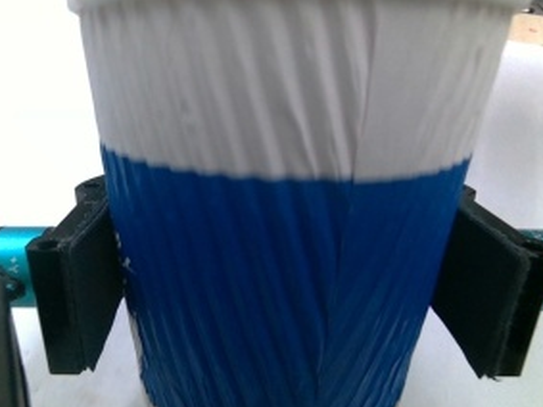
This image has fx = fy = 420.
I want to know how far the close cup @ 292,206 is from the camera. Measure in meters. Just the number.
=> 0.057
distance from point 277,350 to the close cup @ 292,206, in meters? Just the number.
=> 0.025
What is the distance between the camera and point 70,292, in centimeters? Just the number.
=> 6.9
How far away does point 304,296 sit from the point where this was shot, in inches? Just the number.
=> 2.5
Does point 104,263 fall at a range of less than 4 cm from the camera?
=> No.
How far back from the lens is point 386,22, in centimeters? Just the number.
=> 5.1
